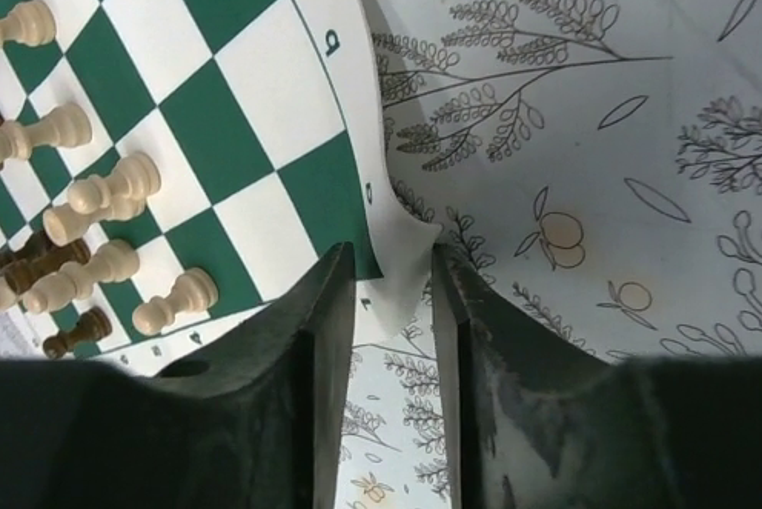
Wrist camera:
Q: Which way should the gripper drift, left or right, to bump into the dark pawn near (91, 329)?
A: left
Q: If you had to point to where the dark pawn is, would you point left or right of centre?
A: left
